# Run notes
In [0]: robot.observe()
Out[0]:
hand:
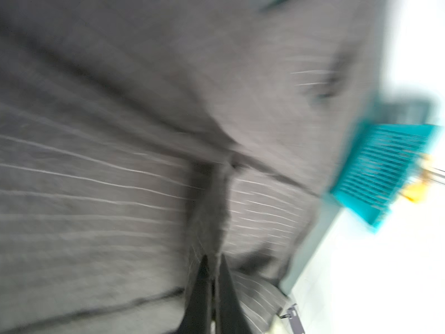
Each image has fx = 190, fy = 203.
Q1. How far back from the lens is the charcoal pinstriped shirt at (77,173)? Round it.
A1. 0.10m

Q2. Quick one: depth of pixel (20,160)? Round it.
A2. 0.08m

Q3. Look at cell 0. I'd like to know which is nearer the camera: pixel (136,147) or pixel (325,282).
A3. pixel (136,147)

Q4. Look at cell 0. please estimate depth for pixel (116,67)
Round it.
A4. 0.09m

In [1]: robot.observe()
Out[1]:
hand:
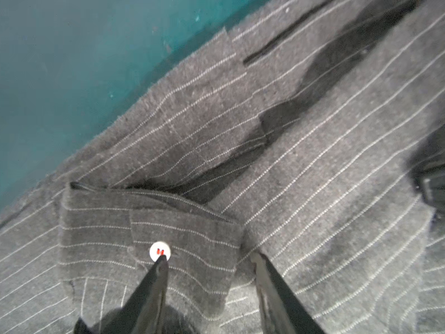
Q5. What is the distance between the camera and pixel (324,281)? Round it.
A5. 0.10m

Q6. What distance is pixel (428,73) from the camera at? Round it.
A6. 0.09m

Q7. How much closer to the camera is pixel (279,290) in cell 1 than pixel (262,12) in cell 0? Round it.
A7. 0.06m

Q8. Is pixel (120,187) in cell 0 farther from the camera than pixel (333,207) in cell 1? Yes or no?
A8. yes

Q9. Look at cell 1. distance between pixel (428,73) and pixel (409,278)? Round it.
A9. 0.10m

